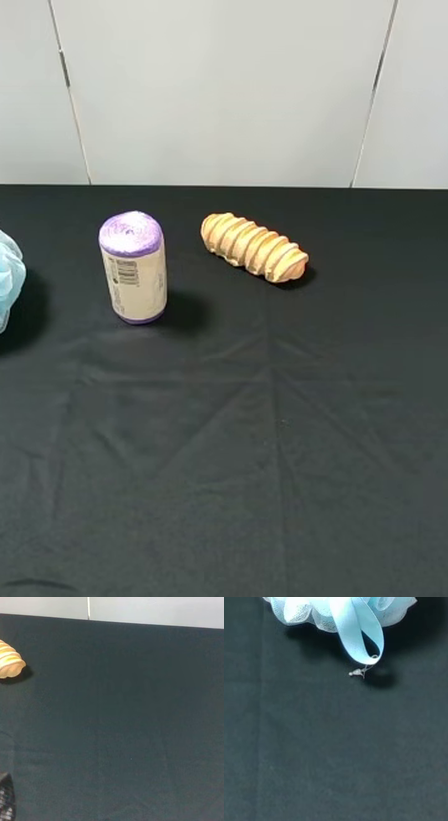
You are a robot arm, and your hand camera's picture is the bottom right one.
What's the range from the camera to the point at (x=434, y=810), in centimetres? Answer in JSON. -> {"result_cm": 36.6}
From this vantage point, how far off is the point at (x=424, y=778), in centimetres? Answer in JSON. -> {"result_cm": 37.6}
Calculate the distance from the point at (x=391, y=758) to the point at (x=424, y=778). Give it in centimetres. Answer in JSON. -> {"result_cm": 2.6}
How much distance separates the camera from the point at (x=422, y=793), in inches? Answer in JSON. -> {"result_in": 14.6}
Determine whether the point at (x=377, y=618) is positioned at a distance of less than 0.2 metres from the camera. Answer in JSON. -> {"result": false}
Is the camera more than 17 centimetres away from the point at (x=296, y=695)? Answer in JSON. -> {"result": true}
